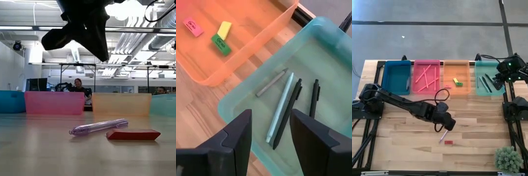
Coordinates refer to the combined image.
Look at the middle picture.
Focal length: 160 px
Looking through the wrist camera, the vertical separation between the gripper's forward line and the yellow eraser at 224,30 is 5 centimeters up.
Looking through the wrist camera, the vertical separation between the gripper's forward line and the pink eraser at 193,27 is 6 centimeters up.
The gap from the gripper tips to the green eraser at 221,44 is around 27 centimeters.
